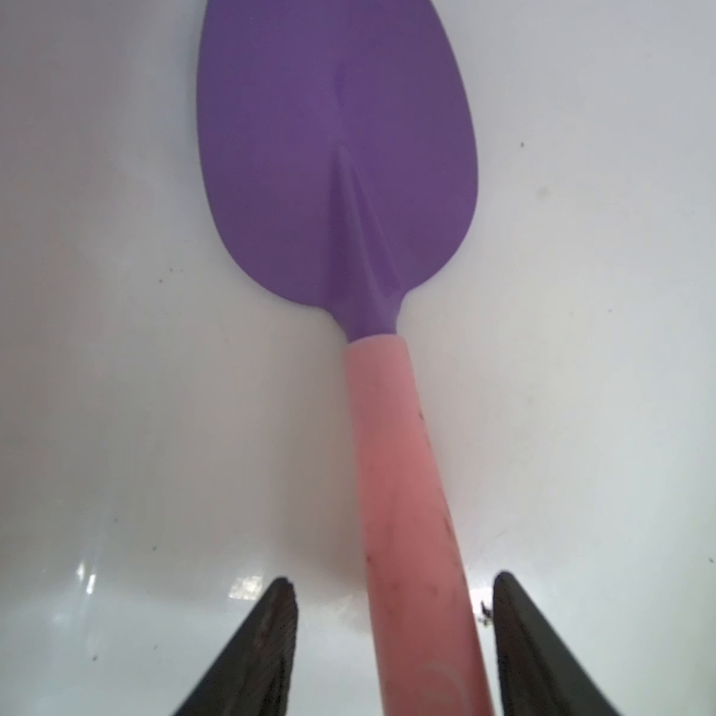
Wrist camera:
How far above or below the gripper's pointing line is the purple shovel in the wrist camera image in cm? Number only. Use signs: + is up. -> 9.0
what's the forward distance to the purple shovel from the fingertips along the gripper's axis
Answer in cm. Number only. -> 5.8
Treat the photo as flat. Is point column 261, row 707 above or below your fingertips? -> below
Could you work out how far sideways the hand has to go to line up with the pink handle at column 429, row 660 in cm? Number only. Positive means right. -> 0.6
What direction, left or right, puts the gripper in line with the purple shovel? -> left
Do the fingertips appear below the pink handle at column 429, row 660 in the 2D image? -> no
